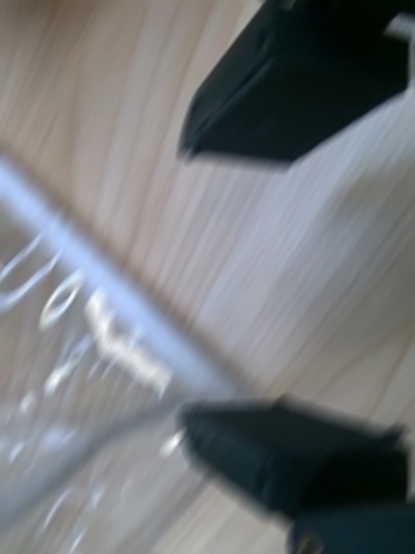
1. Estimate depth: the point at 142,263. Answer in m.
0.157 m
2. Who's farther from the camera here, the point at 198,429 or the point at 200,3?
the point at 200,3
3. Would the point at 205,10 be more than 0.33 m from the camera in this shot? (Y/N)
N
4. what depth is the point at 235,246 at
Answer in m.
0.140 m
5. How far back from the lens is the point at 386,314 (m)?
0.118 m
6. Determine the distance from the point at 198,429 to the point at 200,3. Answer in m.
0.119 m
